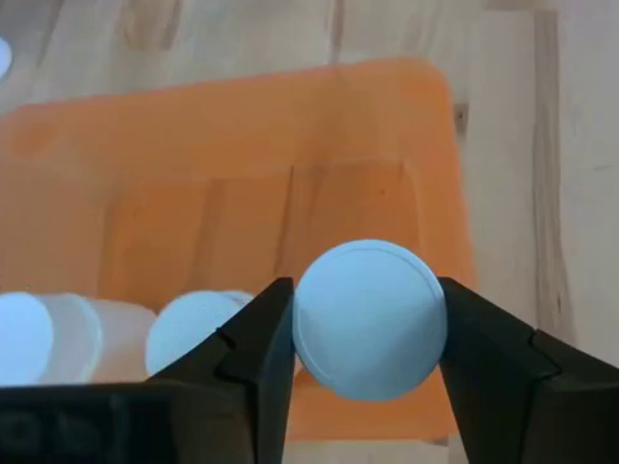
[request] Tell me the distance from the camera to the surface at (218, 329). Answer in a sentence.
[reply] The camera is separated from the surface at (218, 329) by 7.7 centimeters.
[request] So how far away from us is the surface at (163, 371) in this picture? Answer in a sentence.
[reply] From the viewpoint of this photo, the surface at (163, 371) is 6.2 centimeters away.
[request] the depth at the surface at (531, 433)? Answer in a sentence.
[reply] Measured from the camera, the surface at (531, 433) is 6.2 centimeters away.
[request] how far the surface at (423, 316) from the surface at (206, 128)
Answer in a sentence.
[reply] The vector from the surface at (423, 316) to the surface at (206, 128) has a length of 13.3 centimeters.
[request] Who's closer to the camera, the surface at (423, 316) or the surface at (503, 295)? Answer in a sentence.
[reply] Out of the surface at (423, 316) and the surface at (503, 295), closest to the camera is the surface at (423, 316).
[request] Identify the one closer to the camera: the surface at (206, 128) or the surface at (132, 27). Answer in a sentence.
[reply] Between the surface at (132, 27) and the surface at (206, 128), the nearer to the camera turns out to be the surface at (206, 128).
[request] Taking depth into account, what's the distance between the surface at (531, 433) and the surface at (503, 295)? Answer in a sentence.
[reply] The surface at (531, 433) and the surface at (503, 295) are 13.3 centimeters apart.
